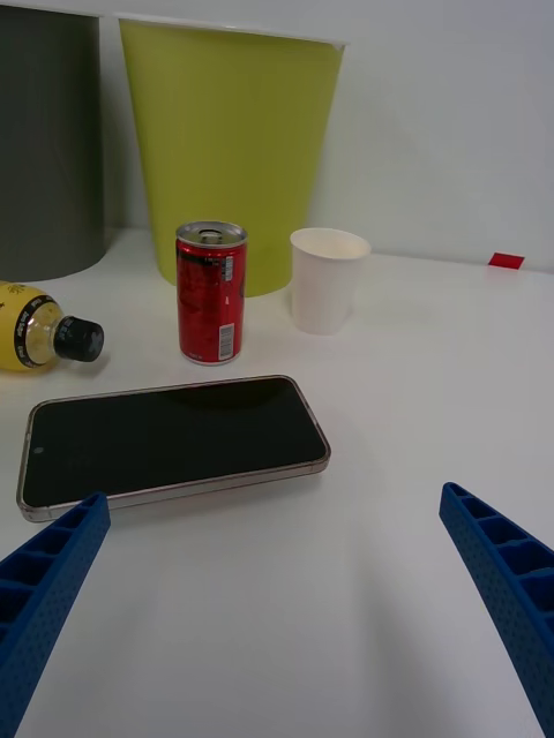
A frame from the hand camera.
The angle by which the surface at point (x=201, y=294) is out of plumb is 1°.
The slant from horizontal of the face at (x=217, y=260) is 89°.
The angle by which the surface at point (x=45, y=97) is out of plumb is 8°.
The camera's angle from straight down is 54°.
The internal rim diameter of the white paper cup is 0.06 meters.
